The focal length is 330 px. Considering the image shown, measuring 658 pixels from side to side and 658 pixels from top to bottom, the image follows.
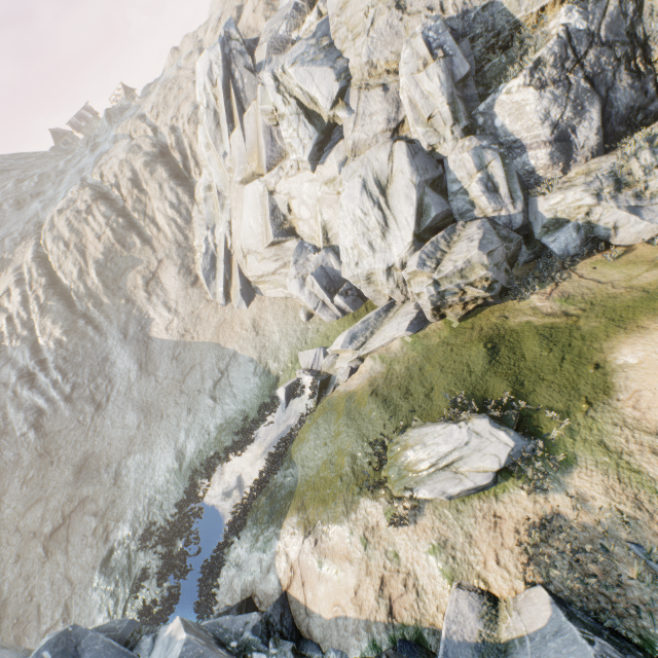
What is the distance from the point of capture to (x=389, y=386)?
12.4 metres

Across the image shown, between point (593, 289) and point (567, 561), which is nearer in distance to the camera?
point (567, 561)

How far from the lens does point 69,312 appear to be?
29594 millimetres

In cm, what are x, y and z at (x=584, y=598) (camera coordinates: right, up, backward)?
(445, -470, -573)

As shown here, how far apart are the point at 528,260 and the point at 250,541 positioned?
49.4 feet

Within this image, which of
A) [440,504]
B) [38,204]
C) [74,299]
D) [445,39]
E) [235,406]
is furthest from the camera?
[38,204]

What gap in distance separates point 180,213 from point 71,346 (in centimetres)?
1448

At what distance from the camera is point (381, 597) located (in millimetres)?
7922

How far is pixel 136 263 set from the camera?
29641 millimetres

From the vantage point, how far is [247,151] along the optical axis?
21.0 meters

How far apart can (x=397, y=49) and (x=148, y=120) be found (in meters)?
40.4

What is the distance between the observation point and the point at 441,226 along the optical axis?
1379 centimetres

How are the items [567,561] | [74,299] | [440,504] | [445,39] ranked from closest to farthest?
1. [567,561]
2. [440,504]
3. [445,39]
4. [74,299]

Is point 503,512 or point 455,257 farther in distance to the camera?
point 455,257

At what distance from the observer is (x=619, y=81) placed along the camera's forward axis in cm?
1025

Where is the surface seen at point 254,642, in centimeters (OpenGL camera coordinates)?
(-193, -810, -851)

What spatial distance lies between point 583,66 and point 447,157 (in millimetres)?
4513

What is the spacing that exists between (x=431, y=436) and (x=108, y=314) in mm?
29214

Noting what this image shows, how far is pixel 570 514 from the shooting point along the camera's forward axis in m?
6.79

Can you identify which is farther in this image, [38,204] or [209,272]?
[38,204]

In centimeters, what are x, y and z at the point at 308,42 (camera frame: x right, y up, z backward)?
(-100, 1422, -1634)

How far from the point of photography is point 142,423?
73.3ft

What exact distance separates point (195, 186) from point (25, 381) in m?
21.6
